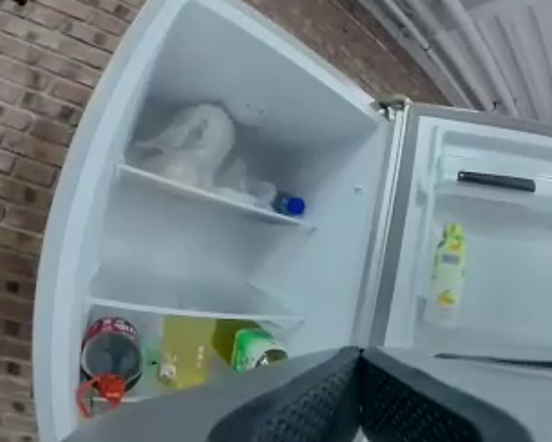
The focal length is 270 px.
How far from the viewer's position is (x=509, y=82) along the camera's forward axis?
5.617 feet

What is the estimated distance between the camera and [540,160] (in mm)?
331

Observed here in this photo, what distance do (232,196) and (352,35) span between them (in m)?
1.223

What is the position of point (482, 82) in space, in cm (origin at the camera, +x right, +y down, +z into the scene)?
(148.4, -108.4, 152.3)

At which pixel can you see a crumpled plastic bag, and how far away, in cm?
(190, 144), 59.9 cm

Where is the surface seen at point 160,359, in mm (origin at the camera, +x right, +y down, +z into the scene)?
(-239, 267, 521)

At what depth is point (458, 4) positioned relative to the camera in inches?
39.64

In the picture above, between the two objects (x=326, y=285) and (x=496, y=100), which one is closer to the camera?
(x=326, y=285)

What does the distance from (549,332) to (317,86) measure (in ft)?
1.924

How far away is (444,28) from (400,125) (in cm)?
144.6

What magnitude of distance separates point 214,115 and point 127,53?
286 mm

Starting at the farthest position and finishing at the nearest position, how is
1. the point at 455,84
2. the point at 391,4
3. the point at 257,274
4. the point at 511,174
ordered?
the point at 455,84
the point at 391,4
the point at 257,274
the point at 511,174

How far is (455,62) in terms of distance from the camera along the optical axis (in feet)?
4.570

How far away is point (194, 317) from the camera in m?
0.545

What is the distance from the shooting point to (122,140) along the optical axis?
0.430 metres

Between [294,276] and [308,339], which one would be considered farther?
[294,276]

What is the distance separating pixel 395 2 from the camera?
3.850 feet

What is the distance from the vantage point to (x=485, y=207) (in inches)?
13.85
